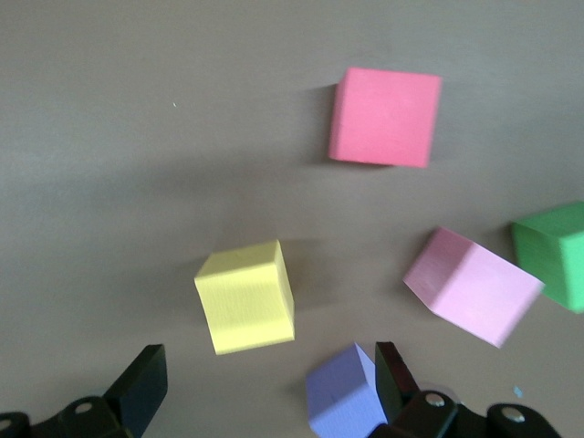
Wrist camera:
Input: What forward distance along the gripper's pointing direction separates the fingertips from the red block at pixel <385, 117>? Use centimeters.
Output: ~8.1 cm
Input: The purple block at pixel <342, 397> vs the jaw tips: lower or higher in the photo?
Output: Lower
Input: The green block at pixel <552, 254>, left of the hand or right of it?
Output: Right
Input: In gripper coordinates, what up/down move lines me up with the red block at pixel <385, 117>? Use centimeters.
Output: 11.9 cm up
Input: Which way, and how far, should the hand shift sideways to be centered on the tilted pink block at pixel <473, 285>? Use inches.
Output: 5.6 in to the right
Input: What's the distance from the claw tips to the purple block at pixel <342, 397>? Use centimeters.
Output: ~15.2 cm
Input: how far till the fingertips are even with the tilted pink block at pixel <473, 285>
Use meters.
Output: ~0.094 m
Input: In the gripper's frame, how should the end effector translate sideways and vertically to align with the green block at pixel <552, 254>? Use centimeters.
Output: 20.9 cm to the right and 2.2 cm up
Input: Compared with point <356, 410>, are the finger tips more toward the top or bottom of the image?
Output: Top
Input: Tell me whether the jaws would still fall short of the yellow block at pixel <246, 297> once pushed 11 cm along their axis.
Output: No
